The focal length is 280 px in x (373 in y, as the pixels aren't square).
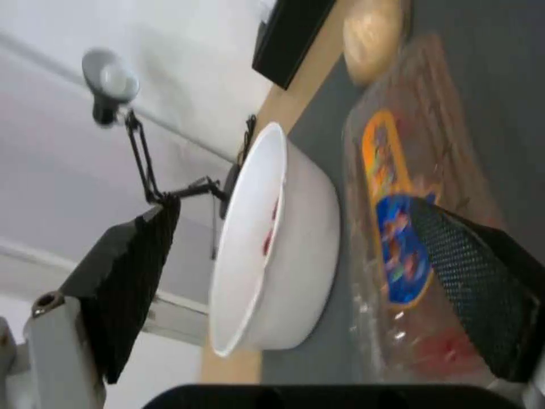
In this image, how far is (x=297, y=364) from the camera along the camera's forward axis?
0.348 meters

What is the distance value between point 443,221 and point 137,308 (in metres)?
0.111

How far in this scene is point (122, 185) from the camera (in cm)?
116.6

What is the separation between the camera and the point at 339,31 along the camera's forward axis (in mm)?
485

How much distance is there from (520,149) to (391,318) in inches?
4.72

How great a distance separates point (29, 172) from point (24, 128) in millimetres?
160

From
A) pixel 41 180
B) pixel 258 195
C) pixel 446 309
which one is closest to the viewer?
pixel 446 309

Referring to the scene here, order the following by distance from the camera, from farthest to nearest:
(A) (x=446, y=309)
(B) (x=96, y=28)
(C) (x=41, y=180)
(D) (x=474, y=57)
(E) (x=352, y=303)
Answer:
1. (C) (x=41, y=180)
2. (B) (x=96, y=28)
3. (E) (x=352, y=303)
4. (D) (x=474, y=57)
5. (A) (x=446, y=309)

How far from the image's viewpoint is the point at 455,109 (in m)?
0.229

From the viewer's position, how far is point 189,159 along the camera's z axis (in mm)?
1029

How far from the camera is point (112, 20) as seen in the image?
749 millimetres

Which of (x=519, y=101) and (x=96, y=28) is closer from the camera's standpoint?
(x=519, y=101)

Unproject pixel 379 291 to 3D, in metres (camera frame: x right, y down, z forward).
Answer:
(0.084, 0.053, 0.217)

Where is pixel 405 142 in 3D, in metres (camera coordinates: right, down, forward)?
(0.115, -0.039, 0.239)

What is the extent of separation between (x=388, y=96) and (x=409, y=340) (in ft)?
0.601

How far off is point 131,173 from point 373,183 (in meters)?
1.106

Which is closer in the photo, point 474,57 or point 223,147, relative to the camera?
point 474,57

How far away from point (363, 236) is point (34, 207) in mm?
1136

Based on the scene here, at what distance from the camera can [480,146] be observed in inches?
8.01

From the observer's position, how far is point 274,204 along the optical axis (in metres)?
0.461

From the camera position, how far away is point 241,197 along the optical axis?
0.461 m

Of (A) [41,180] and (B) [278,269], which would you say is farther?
(A) [41,180]

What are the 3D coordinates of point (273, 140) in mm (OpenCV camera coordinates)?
(1, -66, 389)
